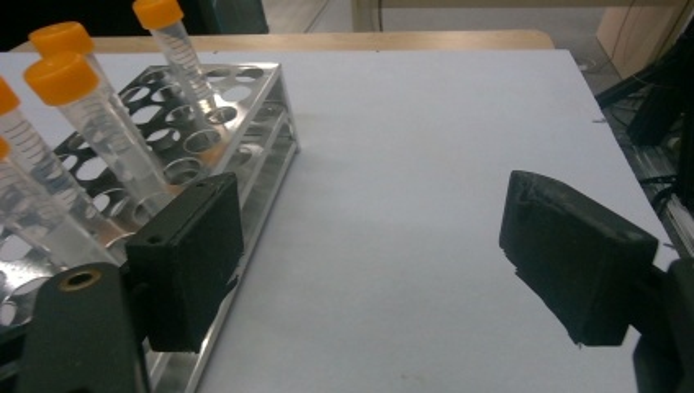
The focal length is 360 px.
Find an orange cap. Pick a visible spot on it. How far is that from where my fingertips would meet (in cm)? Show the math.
Where the fingertips would meet: at (374, 217), depth ~ 11.2 cm
Orange cap: at (61, 77), depth ~ 12.6 cm
Ahead = object depth - fingertip depth = 12.6 - 11.2 = 1.4 cm
Right of the fingertips ~ -11.1 cm
Down from the fingertips ~ -4.9 cm
Distance = sqrt(ahead**2 + right**2 + down**2) = sqrt(1.4**2 + (-11.1)**2 + (-4.9)**2) = 12.2 cm
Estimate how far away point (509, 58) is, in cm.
36.3
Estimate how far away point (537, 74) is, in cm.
33.6
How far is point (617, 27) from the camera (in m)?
1.378
